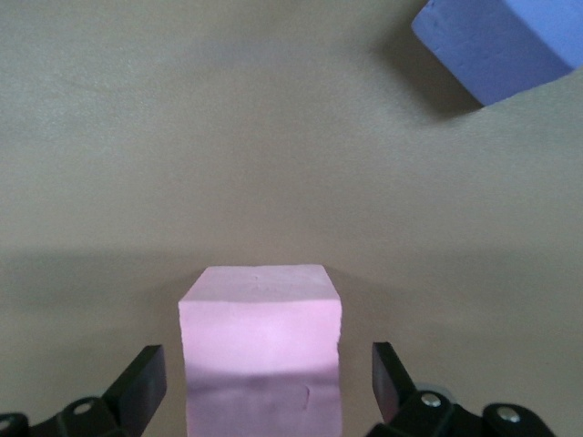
Input: From where this photo was taken, how far away is the spot at pixel (557, 325)? Report lengths in cm. Leave out the unit.
Output: 20.4
Input: From this vantage point, how far off is the purple block at (496, 45)? Report lengths in cm. Leave out the unit.
Output: 14.4
Input: What's the z-distance of the spot at pixel (127, 302) from the camera? Report lengths in cm. Leave out the unit.
Output: 19.8
Input: Estimate the distance from the camera to the spot at pixel (224, 394). Report lengths in cm. Leave out the unit.
Output: 13.3
Input: Find the distance between the purple block at (496, 45) and the spot at pixel (403, 370). Report lengths in cm. Leave out the unit.
Output: 13.5
